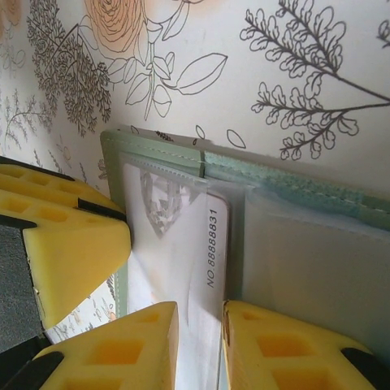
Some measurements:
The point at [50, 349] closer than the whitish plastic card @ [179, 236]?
yes

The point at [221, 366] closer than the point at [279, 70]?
no

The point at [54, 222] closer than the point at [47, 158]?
yes

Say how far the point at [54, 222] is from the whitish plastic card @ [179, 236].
approx 4 cm

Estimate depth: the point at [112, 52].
Somewhere near 11 cm.

